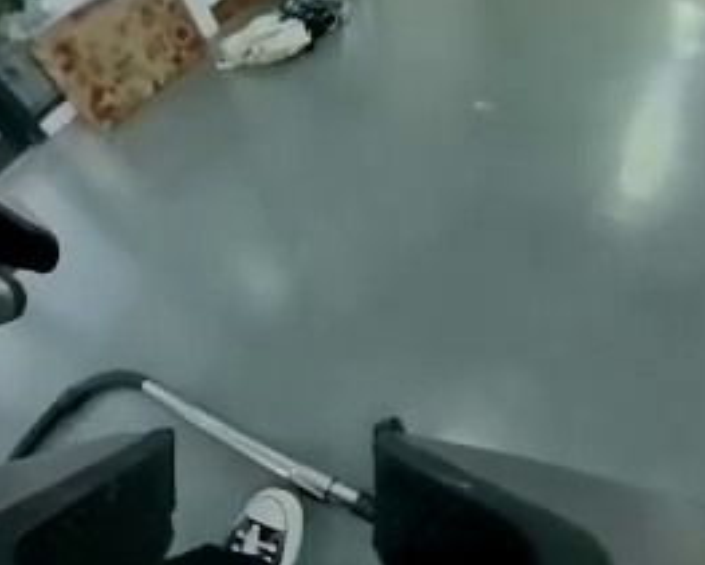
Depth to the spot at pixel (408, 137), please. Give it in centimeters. 98.6 cm
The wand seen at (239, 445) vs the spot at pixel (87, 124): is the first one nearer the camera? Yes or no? yes
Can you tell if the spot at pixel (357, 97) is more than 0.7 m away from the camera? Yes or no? yes
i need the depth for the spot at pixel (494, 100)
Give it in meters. 0.995 m
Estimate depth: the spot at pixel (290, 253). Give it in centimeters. 87.5 cm
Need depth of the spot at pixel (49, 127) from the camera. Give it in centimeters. 151.5 cm
